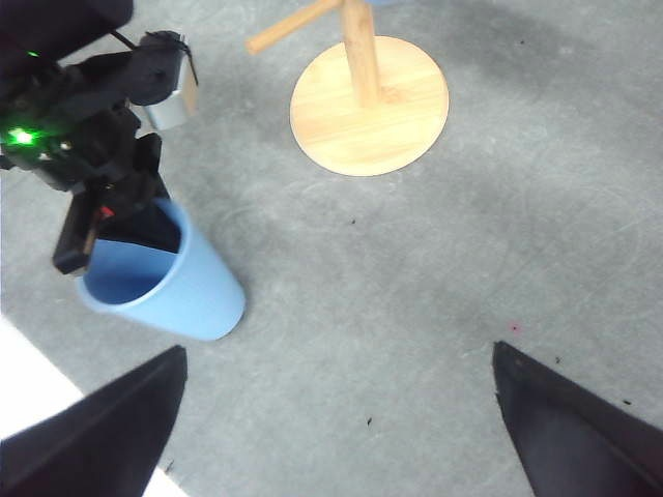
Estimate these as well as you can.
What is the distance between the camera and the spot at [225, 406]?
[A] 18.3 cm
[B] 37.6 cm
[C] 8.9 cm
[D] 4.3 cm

B

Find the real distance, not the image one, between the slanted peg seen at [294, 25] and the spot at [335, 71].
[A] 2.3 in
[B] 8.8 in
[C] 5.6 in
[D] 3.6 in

C

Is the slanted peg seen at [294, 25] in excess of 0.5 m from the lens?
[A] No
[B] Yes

A

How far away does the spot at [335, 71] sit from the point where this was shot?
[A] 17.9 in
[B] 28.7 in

A

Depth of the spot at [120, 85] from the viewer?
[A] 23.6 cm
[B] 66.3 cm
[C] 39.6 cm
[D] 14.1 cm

A

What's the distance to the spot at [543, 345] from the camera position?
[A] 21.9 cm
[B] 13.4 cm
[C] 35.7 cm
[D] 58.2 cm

C

